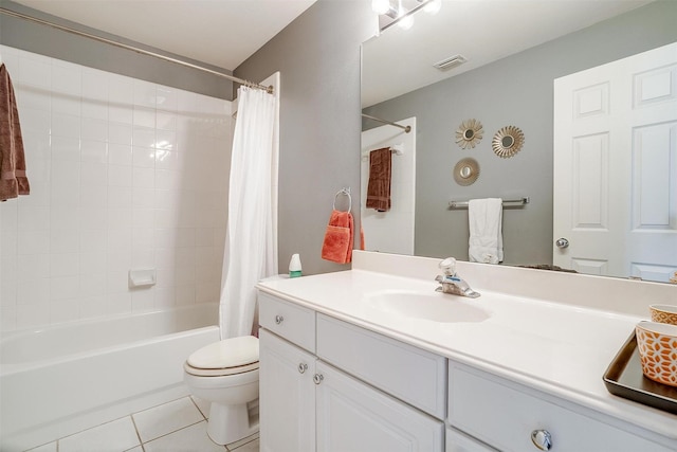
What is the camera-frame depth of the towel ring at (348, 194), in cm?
158.3
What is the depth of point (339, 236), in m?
1.521
